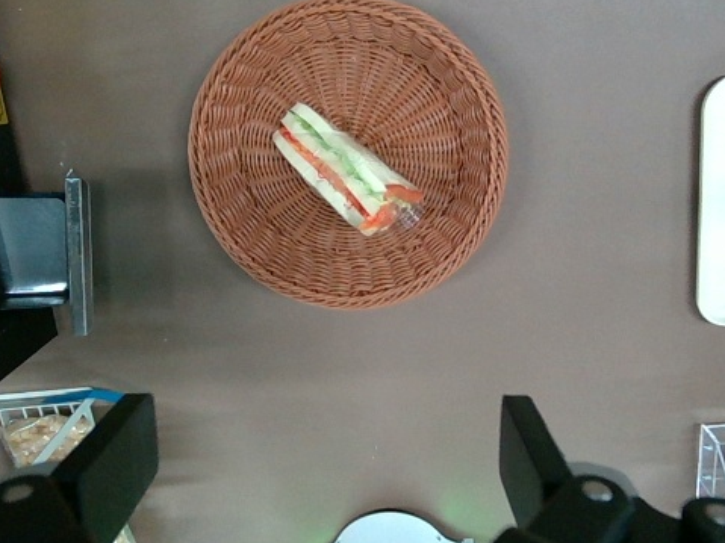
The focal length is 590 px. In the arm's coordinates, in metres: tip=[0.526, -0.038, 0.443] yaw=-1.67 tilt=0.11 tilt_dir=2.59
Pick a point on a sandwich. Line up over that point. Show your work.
Sandwich: at (347, 168)
Spot straight below the gripper: (378, 173)
Offset right in the image: about -0.026 m
Offset up in the image: about 0.002 m
Image right, in the arm's axes = (cos(yaw), sin(yaw)) = (cos(-1.67), sin(-1.67)) = (-0.099, -0.995)
Image up, in the arm's axes = (-sin(yaw), cos(yaw)) = (0.995, -0.099)
Move = offset right * image right + offset up * image up = -0.026 * (-0.099, -0.995) + 0.002 * (0.995, -0.099) = (0.005, 0.026) m
New position = tip + move = (0.526, -0.038) + (0.005, 0.026) = (0.531, -0.012) m
Length of the move = sqrt(0.005^2 + 0.026^2) = 0.026 m
Lined up to begin with (within 0.02 m)? 0.026 >= 0.02, so no
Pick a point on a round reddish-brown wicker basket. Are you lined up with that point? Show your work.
Round reddish-brown wicker basket: at (252, 248)
Spot straight below the gripper: (378, 173)
Offset right in the image: about -0.128 m
Offset up in the image: about -0.089 m
Image right, in the arm's axes = (cos(yaw), sin(yaw)) = (cos(-1.67), sin(-1.67)) = (-0.099, -0.995)
Image up, in the arm's axes = (-sin(yaw), cos(yaw)) = (0.995, -0.099)
Move = offset right * image right + offset up * image up = -0.128 * (-0.099, -0.995) + (-0.089) * (0.995, -0.099) = (-0.076, 0.136) m
New position = tip + move = (0.526, -0.038) + (-0.076, 0.136) = (0.450, 0.098) m
Length of the move = sqrt((-0.076)^2 + 0.136^2) = 0.156 m
Lined up (within 0.02 m)? 0.156 >= 0.02, so no
